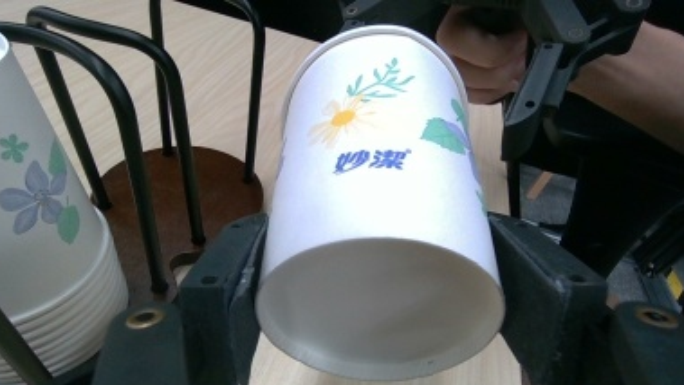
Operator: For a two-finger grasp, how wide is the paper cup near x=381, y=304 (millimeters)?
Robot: 43 millimeters
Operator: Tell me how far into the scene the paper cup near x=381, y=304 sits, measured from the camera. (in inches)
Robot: 2.9 inches
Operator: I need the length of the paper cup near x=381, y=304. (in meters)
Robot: 0.090 meters
